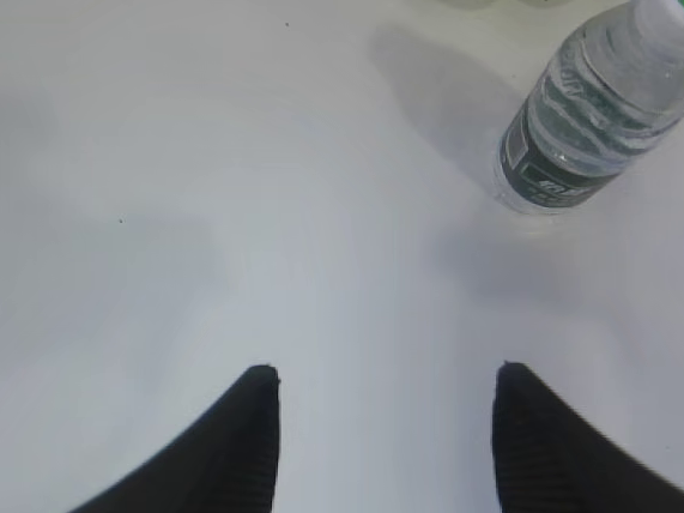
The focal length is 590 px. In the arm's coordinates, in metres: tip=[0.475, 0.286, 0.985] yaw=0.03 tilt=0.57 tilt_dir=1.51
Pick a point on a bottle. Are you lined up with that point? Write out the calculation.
Bottle: pixel (619, 84)
Where the gripper would land: (361, 385)
Offset right in the image ≈ 0.090 m
Offset up in the image ≈ 0.111 m
Image right, in the arm's axes = (cos(yaw), sin(yaw)) = (cos(0.03), sin(0.03)) = (1.000, 0.030)
Image up, in the arm's axes = (-sin(yaw), cos(yaw)) = (-0.030, 1.000)
Move = offset right × image right + offset up × image up = 0.090 × (1.000, 0.030) + 0.111 × (-0.030, 1.000) = (0.087, 0.114) m
New position = tip + move = (0.475, 0.286) + (0.087, 0.114) = (0.562, 0.400) m
Distance to move = √(0.087² + 0.114²) = 0.143 m
Lined up (within 0.02 m)? 0.143 ≥ 0.02, so no
